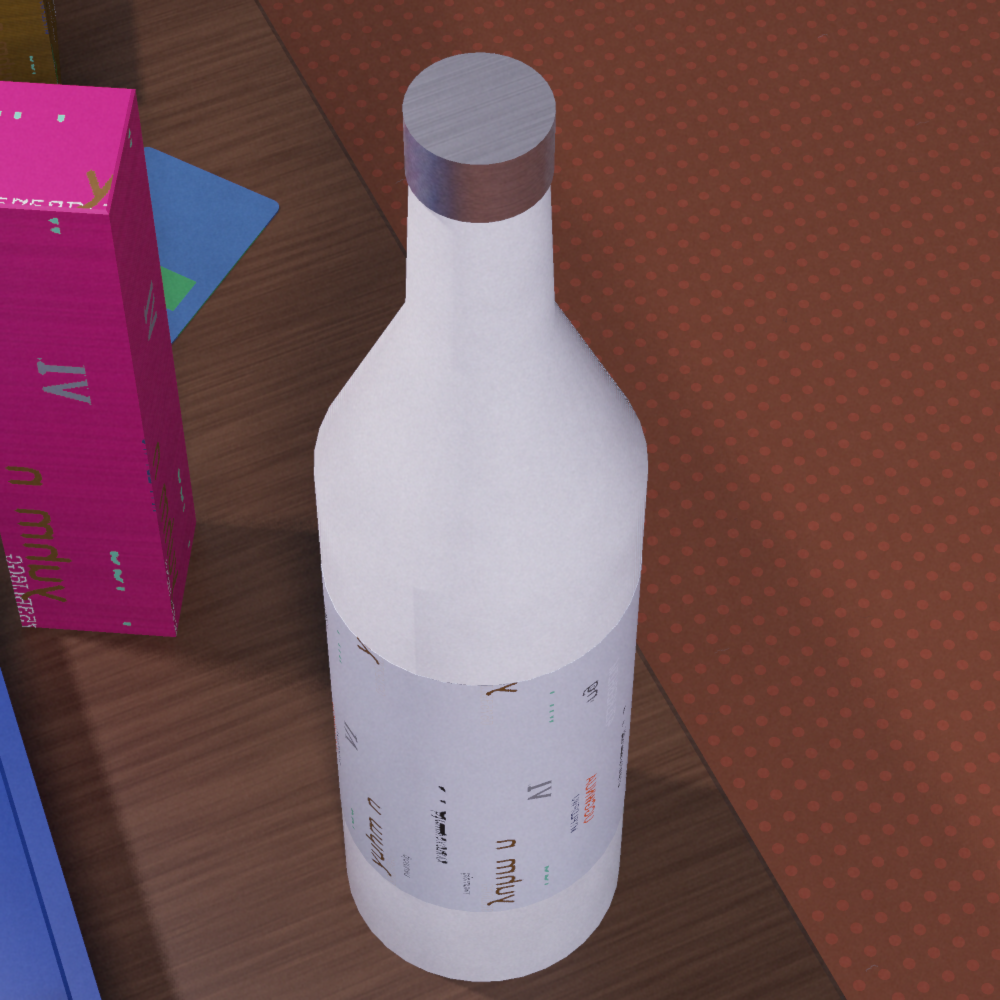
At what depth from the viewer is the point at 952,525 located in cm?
179.8

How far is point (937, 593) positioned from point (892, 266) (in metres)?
0.26

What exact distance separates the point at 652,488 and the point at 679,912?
3.325 ft

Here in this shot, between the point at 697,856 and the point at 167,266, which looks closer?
the point at 697,856

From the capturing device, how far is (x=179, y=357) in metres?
0.92

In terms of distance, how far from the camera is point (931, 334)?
188.6cm

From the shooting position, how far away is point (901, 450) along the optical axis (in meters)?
1.83

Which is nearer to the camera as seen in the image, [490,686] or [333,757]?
[490,686]

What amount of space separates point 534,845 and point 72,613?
7.23 inches

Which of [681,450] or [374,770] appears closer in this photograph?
[374,770]

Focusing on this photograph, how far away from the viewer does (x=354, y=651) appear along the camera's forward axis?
689 mm

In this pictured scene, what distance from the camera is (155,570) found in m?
0.83

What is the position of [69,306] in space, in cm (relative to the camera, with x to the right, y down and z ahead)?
(-10.8, -4.9, 73.9)

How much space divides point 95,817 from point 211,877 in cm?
3.9

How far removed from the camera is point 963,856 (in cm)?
166.3

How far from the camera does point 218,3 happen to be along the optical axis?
101.4cm

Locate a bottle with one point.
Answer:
(481,561)

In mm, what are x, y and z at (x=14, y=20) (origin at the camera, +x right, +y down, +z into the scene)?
(-154, -152, 932)
